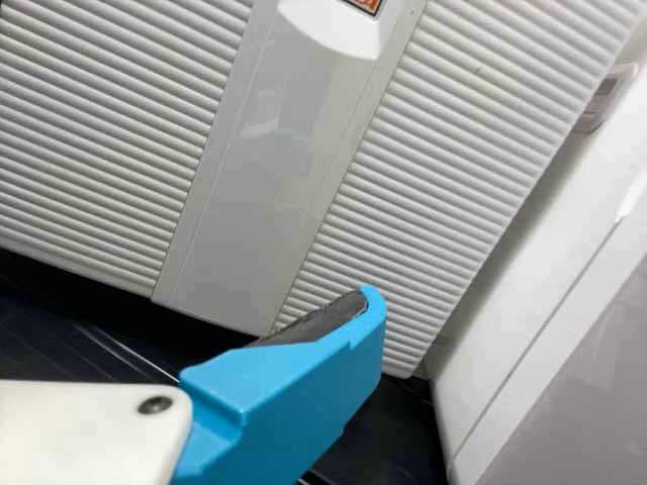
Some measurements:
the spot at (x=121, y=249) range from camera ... 294 millimeters
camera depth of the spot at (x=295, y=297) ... 311 millimeters
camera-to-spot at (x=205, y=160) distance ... 272 millimeters
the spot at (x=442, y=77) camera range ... 256 millimeters
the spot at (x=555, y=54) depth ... 254 millimeters
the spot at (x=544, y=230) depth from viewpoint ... 278 millimeters
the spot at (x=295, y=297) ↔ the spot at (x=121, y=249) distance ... 120 millimeters
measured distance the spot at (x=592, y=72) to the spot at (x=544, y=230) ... 96 millimeters
